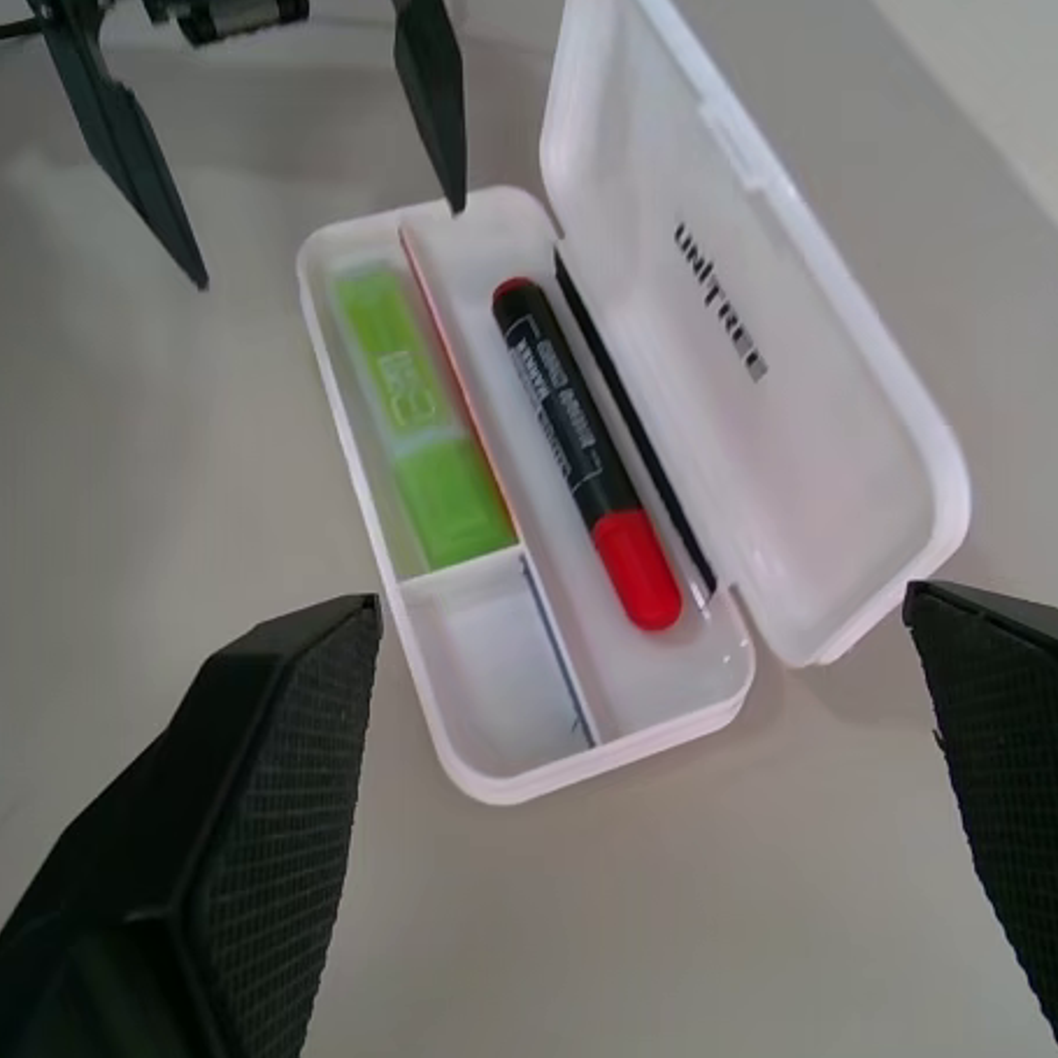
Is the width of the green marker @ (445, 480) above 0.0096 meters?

yes

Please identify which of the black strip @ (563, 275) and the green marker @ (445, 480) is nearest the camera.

the green marker

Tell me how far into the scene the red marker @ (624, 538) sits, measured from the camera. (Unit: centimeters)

25.6 centimeters

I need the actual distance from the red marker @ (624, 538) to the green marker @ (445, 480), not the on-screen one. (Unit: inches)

2.1 inches

